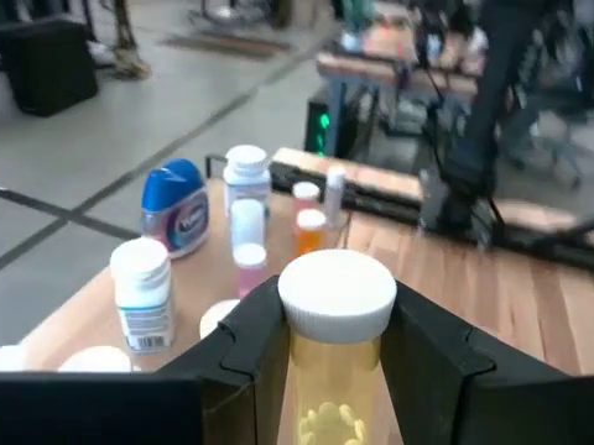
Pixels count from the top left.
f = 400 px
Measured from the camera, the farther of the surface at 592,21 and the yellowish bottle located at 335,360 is the surface at 592,21.
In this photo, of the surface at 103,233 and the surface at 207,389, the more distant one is the surface at 103,233.
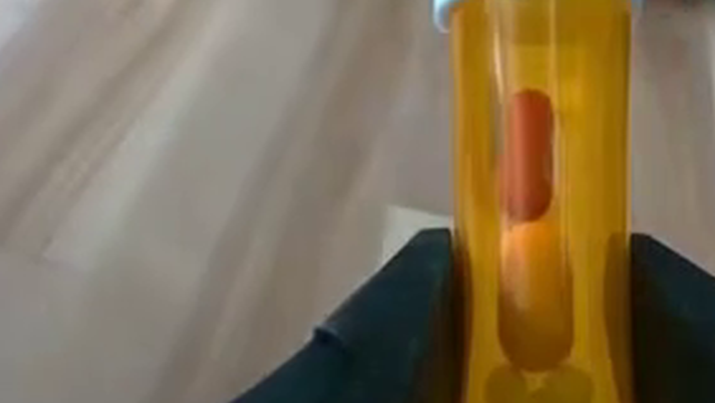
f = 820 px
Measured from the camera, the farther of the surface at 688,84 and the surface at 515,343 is the surface at 688,84.
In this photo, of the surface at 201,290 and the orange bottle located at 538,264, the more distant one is the surface at 201,290.
